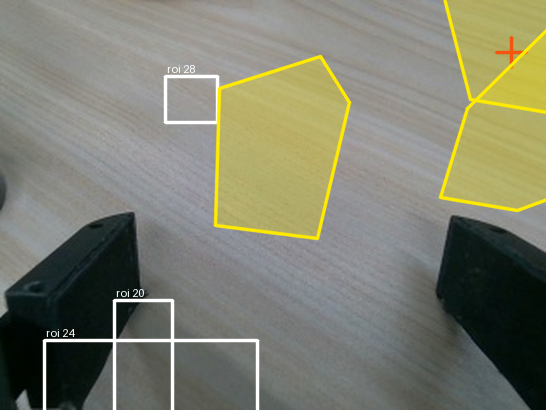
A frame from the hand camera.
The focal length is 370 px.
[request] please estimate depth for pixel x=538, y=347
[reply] 6.4 cm
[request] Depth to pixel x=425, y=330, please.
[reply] 9.9 cm
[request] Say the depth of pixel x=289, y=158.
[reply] 12.3 cm
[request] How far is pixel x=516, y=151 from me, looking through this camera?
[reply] 12.9 cm
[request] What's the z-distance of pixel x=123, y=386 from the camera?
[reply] 8.8 cm
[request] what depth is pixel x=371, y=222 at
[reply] 11.3 cm
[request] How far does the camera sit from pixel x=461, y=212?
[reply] 11.7 cm
